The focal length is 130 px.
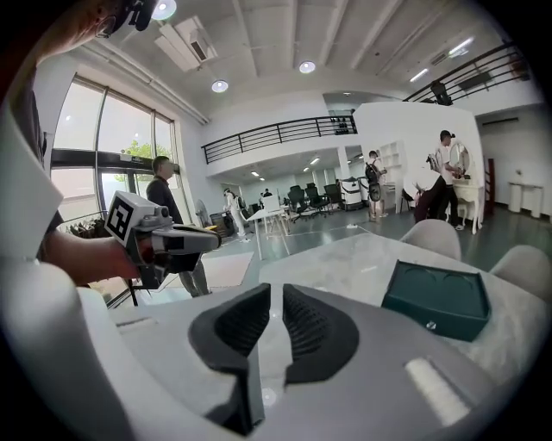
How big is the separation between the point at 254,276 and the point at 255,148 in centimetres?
442.7

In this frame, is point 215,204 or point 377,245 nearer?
point 377,245

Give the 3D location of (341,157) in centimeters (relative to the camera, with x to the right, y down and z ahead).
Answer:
(246.9, -237.4, 441.4)

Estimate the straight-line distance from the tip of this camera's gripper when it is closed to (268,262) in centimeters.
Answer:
220.3

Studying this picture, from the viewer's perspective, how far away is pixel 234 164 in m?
4.625

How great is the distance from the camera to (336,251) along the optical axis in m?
0.583

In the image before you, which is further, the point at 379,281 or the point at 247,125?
the point at 247,125

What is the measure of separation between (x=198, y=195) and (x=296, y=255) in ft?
15.058

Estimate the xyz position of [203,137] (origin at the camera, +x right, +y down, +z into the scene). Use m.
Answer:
(-3.039, -3.408, 4.474)

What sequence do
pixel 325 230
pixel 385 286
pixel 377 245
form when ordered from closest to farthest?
pixel 385 286 → pixel 377 245 → pixel 325 230

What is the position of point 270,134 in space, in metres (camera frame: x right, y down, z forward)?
(-0.245, -3.212, 4.437)

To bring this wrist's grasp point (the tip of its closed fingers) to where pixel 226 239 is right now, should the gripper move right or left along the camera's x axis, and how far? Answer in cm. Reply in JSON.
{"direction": "left", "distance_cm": 165.6}

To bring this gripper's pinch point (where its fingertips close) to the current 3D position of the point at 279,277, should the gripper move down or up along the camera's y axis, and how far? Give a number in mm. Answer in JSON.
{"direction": "down", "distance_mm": 184}

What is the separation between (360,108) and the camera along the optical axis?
3388mm

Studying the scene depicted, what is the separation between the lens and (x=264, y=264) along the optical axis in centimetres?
213.8

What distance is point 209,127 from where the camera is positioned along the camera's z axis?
4376mm

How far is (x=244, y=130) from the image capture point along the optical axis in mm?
4403

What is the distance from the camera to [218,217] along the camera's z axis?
4.256 metres

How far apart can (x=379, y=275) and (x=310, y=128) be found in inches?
218.49

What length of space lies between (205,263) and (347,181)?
467.5cm

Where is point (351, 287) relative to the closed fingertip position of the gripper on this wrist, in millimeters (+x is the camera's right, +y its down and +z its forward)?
(242, 163, 242)

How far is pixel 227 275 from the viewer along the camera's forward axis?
200.0 centimetres

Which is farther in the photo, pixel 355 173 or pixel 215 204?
pixel 355 173

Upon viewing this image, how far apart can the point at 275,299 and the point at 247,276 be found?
168.3cm

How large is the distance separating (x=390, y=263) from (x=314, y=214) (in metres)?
4.469

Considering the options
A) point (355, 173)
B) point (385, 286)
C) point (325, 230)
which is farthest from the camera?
point (355, 173)

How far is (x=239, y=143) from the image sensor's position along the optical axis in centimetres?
453.0
